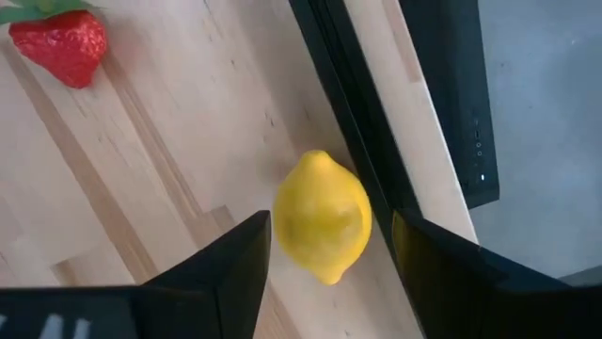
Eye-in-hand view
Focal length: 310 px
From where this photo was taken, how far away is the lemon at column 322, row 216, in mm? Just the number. 120
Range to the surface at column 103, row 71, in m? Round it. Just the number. 0.15
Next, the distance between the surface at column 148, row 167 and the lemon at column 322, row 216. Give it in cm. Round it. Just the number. 10
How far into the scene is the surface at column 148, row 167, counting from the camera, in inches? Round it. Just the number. 6
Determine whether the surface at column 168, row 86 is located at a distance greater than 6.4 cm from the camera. Yes.
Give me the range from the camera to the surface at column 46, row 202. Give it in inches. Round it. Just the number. 7
